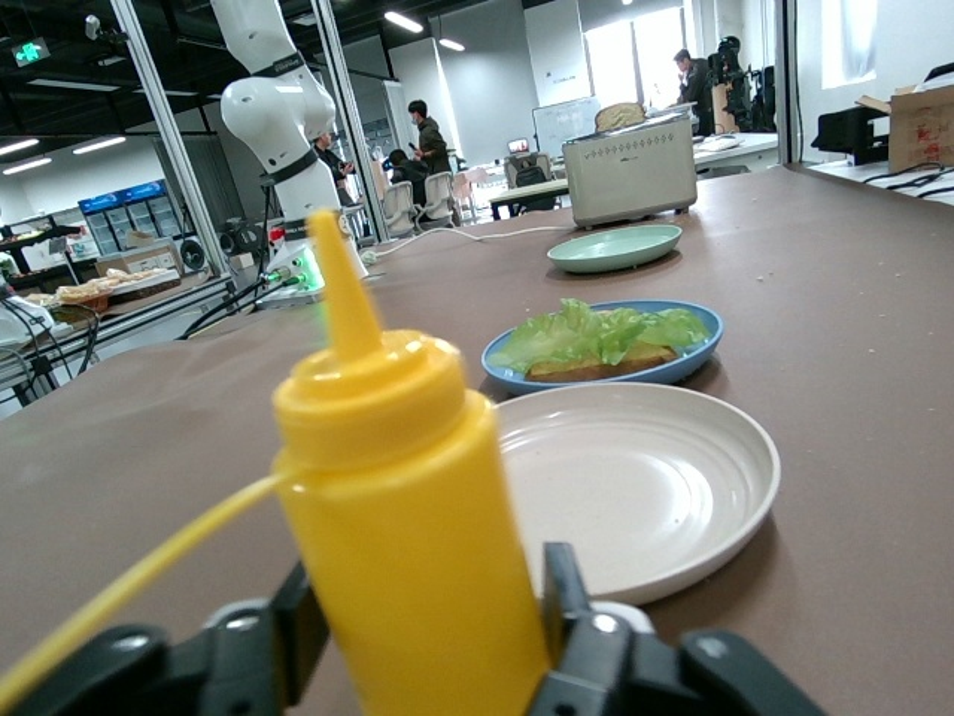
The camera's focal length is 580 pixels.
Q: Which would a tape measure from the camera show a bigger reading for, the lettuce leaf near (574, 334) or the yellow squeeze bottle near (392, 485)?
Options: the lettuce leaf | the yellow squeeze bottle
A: the lettuce leaf
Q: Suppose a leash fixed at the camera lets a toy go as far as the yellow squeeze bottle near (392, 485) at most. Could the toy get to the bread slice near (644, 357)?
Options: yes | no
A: no
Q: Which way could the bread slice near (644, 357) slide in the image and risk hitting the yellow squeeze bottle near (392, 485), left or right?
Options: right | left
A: left
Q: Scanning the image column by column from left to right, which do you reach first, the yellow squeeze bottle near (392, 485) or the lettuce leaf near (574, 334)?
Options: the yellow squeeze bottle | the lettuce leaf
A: the yellow squeeze bottle
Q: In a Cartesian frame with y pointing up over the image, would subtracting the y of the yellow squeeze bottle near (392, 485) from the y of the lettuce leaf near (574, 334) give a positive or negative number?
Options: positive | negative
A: positive
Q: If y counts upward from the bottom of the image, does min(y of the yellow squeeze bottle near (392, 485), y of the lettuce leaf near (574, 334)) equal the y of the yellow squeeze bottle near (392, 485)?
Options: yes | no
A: yes
